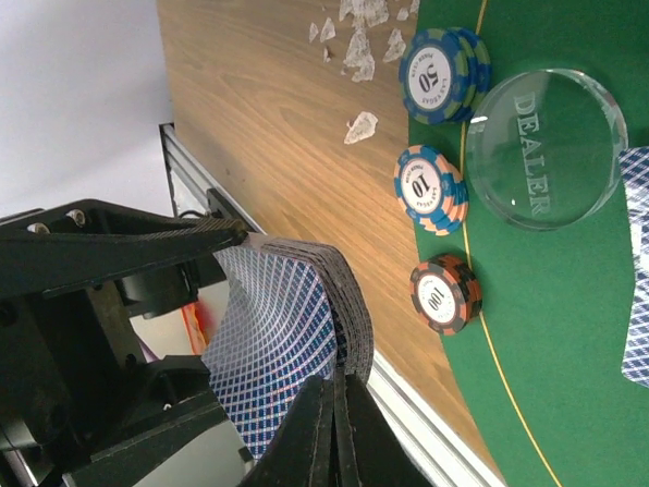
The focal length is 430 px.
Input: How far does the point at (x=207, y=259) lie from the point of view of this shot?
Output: It's 45.1cm away.
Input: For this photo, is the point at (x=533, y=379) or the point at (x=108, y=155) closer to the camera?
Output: The point at (x=533, y=379) sits closer.
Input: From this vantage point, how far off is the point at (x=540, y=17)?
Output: It's about 15.1cm away.
